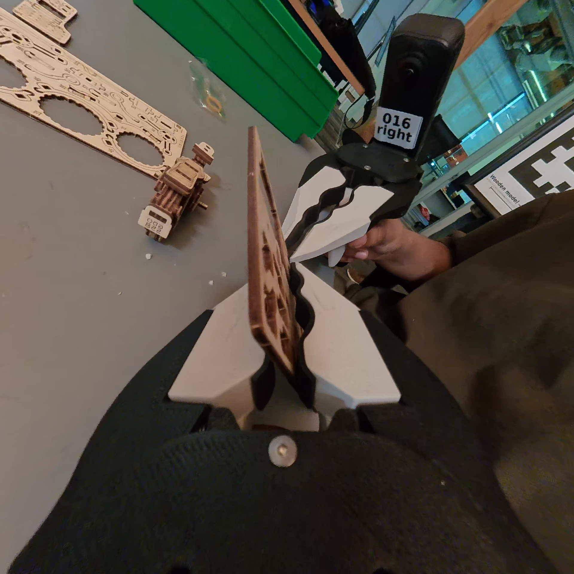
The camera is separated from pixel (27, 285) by 11 centimeters.
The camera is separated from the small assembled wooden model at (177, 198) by 15 centimeters.
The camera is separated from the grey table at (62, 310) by 12 centimeters.
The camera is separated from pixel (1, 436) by 9 centimeters.
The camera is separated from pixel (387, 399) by 6 centimeters.
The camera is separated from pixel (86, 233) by 14 centimeters.
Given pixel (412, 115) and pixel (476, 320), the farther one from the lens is pixel (476, 320).
